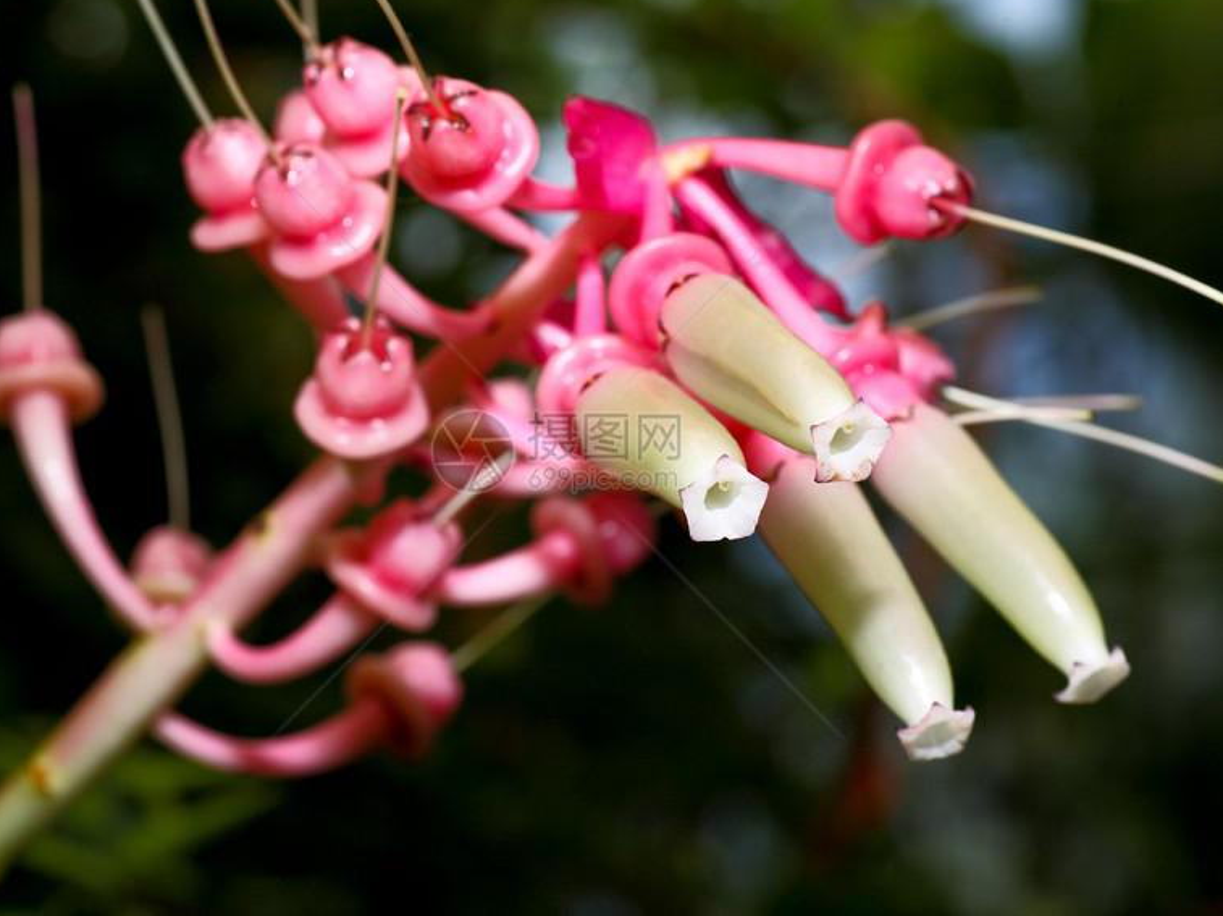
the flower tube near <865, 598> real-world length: 2.5 cm
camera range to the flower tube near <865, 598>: 14.4 cm
